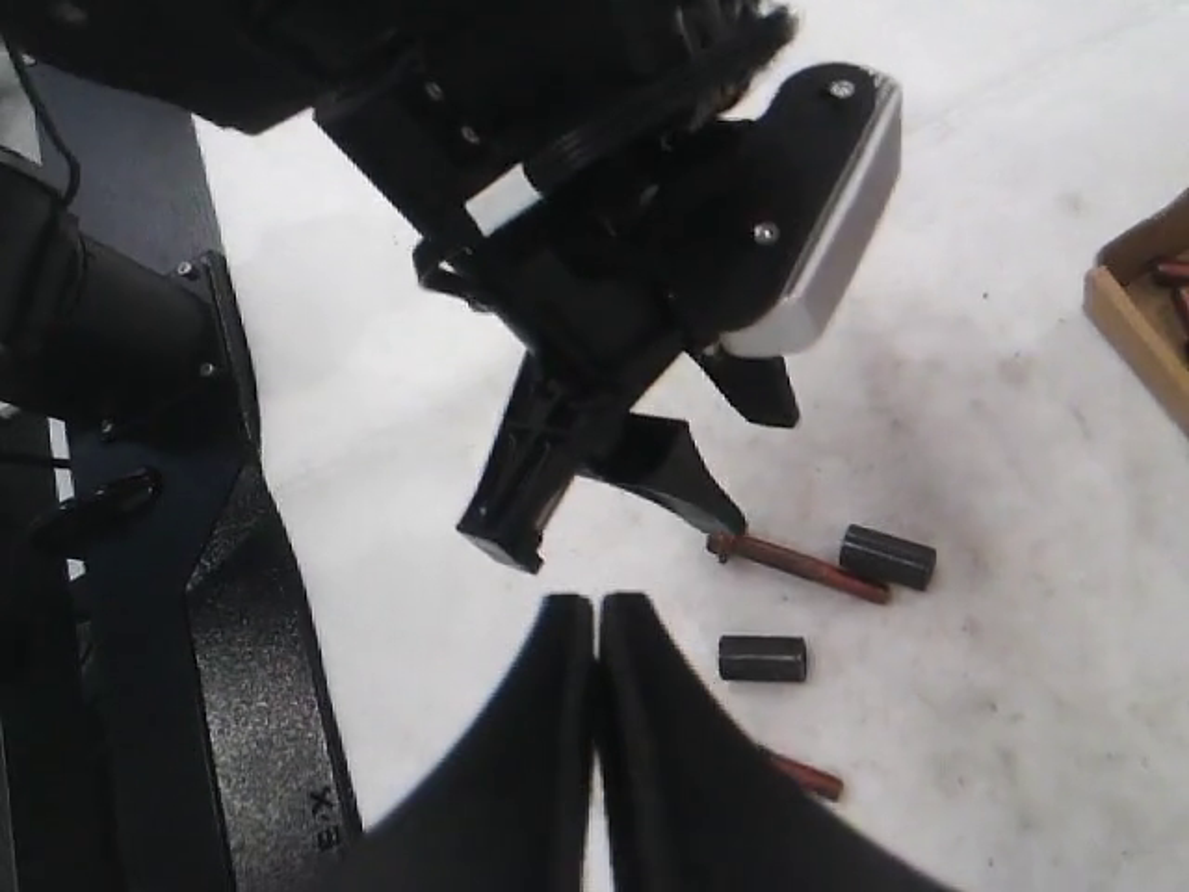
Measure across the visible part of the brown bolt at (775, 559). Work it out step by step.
Physical span: about 7.2 cm
Edge pixels: (709, 542), (888, 590)
Apparent span = sqrt((888 - 709)^2 + (590 - 542)^2) = 185 px
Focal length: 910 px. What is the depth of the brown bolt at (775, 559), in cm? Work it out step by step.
Depth = focal length * physical span / apparent span = 910 * 7.2 / 185 = 35.4 cm
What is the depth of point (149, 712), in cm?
47.1
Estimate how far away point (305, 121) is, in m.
0.55
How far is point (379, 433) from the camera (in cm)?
47.1
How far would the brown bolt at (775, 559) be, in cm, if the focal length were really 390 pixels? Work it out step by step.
Depth = focal length * physical span / apparent span = 390 * 7.2 / 185 = 15.2 cm
